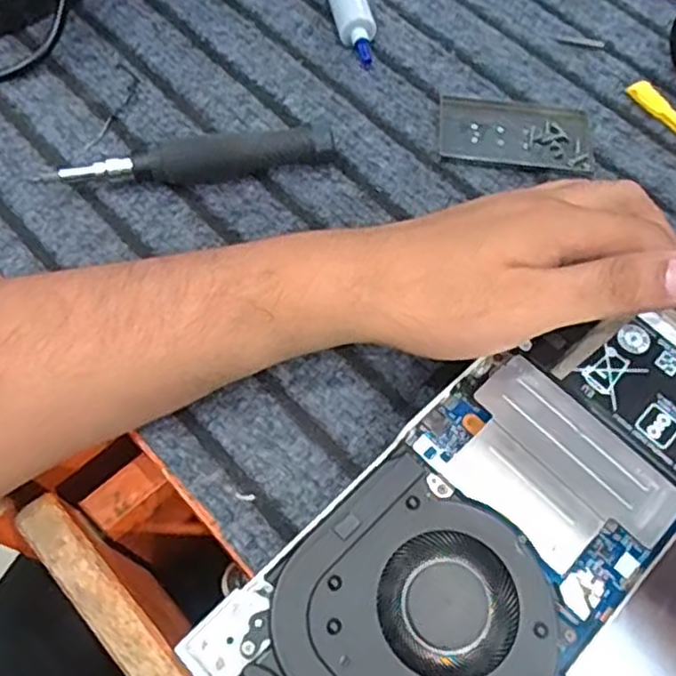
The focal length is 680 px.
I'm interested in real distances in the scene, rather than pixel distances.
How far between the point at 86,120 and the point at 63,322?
6.45 inches

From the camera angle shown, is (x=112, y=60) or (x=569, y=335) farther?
(x=112, y=60)

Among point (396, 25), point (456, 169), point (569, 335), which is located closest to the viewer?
point (569, 335)

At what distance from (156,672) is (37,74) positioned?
30.4 cm

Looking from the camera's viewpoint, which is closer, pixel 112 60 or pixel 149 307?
pixel 149 307

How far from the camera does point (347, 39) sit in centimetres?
37.7

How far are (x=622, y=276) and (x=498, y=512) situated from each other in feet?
0.315

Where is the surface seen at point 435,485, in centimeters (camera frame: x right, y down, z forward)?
(3.7, 5.6, 25.6)

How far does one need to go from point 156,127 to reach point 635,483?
281 millimetres

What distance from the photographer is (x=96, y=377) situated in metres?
0.235

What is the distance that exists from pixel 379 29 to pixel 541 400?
244 mm

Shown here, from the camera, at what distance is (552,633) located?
0.233 meters

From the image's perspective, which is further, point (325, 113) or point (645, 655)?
point (325, 113)

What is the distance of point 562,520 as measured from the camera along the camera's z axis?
0.819 feet

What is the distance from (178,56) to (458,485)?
0.278 m

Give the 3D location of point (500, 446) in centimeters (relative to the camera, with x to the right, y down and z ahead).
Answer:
(6.2, 4.2, 26.0)

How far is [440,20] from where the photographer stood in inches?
15.62

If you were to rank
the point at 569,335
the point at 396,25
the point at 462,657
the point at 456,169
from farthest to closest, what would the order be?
1. the point at 396,25
2. the point at 456,169
3. the point at 569,335
4. the point at 462,657

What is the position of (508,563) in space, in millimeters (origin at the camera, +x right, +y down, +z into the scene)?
(61, 81, 243)

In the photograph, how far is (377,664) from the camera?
0.743ft

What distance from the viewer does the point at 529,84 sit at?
1.245 feet

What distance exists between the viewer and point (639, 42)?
0.395 m

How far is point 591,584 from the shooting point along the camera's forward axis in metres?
0.244
